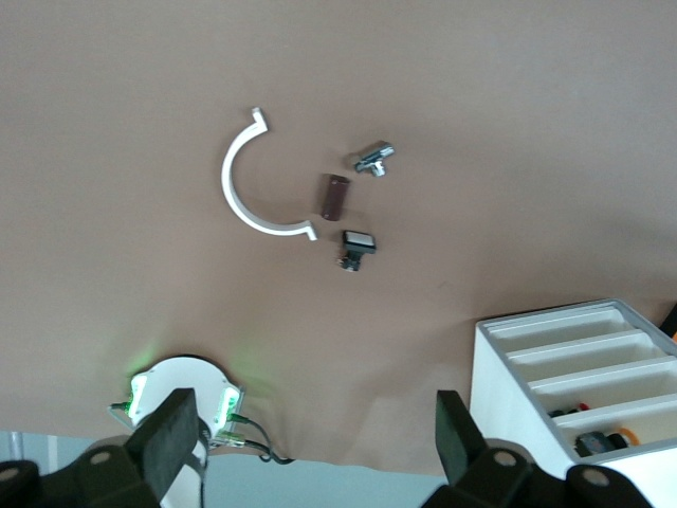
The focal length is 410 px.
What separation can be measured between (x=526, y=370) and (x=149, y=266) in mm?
635

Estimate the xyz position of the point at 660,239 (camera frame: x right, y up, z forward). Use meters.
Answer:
(0.561, 0.033, 0.715)

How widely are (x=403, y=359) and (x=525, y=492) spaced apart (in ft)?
2.307

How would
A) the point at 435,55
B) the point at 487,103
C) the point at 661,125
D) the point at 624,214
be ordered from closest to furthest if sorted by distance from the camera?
1. the point at 435,55
2. the point at 487,103
3. the point at 661,125
4. the point at 624,214

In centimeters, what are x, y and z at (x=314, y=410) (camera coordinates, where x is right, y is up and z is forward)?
(-5.5, -30.5, 82.3)

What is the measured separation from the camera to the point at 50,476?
105mm

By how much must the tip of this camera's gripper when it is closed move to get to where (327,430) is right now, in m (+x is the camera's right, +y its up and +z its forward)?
(-0.020, -0.298, 0.694)

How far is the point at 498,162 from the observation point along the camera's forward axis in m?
0.608

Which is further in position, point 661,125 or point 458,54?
point 661,125

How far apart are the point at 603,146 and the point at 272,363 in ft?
2.134

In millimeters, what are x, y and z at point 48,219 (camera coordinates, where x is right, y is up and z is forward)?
(-415, 55, 574)

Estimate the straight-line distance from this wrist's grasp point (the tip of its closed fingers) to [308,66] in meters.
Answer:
0.466

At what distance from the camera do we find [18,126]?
0.511 m

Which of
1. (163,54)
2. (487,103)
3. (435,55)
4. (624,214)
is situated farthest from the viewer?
(624,214)

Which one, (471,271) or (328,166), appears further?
(471,271)

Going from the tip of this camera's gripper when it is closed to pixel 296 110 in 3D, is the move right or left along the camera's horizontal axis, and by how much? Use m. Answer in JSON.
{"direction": "left", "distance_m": 0.049}

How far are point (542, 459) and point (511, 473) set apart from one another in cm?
57.9

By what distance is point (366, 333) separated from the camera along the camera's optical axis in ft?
2.432

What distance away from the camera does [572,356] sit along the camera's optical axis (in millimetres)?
697

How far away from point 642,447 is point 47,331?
0.885 meters

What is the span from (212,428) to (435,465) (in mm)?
556

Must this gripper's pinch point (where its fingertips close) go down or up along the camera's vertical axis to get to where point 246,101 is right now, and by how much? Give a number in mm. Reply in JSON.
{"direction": "up", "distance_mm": 265}

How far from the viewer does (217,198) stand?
1.926ft

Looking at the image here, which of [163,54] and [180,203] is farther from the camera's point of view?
[180,203]

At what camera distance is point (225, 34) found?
48.8 cm

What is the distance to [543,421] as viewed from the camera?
0.556 meters

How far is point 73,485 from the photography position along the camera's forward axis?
99 mm
